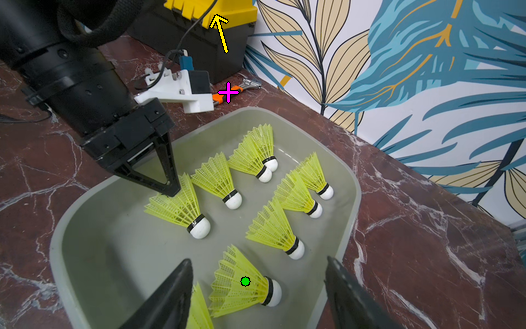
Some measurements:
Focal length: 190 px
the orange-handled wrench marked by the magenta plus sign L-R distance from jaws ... left by 7.9 centimetres
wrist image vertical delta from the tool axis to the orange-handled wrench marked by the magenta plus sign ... up by 2.6 centimetres
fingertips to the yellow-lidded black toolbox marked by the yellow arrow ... left by 9.0 centimetres / up by 16.7 centimetres / forward by 39.5 centimetres
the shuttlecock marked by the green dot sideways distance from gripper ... left by 1.5 centimetres
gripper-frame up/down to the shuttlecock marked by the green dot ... down by 10.4 centimetres
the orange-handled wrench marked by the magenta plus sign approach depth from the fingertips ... 42.9 centimetres
